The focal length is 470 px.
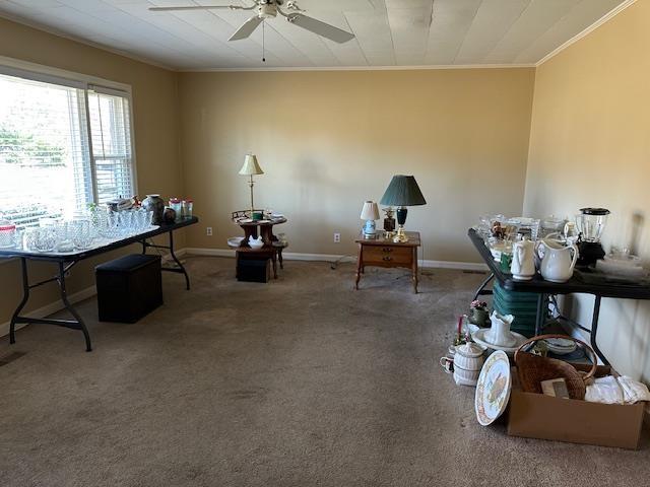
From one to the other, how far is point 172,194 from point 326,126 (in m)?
2.08

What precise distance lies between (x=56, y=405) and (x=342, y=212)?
3862mm

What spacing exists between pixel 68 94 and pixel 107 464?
322cm

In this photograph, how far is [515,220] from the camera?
12.4 ft

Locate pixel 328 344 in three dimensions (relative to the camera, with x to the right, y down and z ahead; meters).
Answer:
(0.03, 0.73, 3.39)

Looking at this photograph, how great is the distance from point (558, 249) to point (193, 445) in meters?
2.12

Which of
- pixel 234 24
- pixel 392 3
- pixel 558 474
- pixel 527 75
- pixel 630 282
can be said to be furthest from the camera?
pixel 527 75

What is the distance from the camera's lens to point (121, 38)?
405 cm

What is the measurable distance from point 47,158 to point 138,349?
183cm

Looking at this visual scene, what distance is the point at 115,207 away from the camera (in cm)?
401

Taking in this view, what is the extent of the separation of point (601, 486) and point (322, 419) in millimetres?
1275

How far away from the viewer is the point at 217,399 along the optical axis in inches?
104

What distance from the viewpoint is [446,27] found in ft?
11.8

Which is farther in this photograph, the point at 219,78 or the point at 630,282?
the point at 219,78

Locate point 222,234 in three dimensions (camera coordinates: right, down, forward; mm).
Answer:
(-1332, -113, 6109)

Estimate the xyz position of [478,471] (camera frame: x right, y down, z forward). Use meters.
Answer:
(0.68, 1.00, 2.06)

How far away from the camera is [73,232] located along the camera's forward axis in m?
3.38

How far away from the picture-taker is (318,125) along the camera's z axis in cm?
563

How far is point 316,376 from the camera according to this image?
2.91m

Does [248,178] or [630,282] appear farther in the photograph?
[248,178]

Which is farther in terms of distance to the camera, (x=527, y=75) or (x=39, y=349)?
(x=527, y=75)

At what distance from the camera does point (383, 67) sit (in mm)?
5355

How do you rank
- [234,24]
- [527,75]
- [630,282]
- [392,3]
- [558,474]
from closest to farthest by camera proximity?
1. [558,474]
2. [630,282]
3. [392,3]
4. [234,24]
5. [527,75]
